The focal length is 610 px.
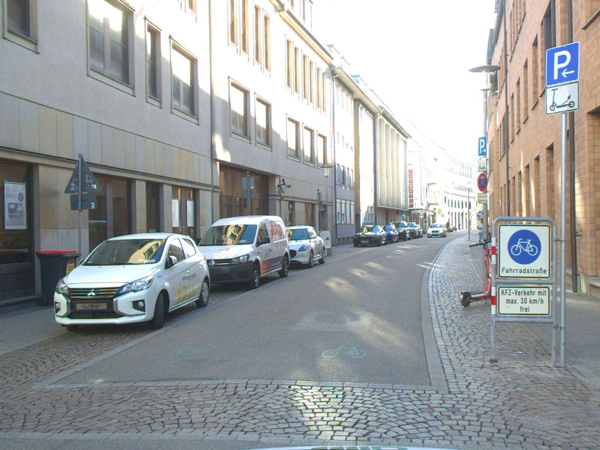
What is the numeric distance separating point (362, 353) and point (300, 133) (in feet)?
91.9

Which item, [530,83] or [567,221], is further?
[530,83]

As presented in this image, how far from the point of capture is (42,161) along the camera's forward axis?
12.5 m

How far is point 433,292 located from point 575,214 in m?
3.42

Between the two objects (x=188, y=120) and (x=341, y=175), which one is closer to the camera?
(x=188, y=120)

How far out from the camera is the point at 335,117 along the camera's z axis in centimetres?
4271

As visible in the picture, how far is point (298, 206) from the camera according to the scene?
33.8 meters

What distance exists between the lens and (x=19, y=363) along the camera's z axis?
26.0 feet

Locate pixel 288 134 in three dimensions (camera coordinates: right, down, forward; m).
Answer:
(-0.62, -4.59, 32.37)

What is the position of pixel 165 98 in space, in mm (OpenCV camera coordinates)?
(-4071, -3669, 18568)

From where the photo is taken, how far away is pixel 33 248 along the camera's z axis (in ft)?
40.9

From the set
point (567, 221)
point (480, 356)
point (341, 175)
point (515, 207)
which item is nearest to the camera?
point (480, 356)

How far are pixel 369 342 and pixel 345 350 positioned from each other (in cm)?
52

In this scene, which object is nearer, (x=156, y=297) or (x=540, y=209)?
(x=156, y=297)

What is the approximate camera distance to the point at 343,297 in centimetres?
1259

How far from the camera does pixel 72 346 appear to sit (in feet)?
28.6

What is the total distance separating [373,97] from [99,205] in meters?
47.9

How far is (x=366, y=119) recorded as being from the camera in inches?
2128

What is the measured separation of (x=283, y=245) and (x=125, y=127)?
540 centimetres

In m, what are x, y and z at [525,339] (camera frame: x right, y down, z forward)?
(3.03, 1.47, 8.01)

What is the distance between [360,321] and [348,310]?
1.21m

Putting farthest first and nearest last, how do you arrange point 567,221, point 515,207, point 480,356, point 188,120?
point 515,207
point 188,120
point 567,221
point 480,356

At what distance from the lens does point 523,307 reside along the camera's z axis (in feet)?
22.3
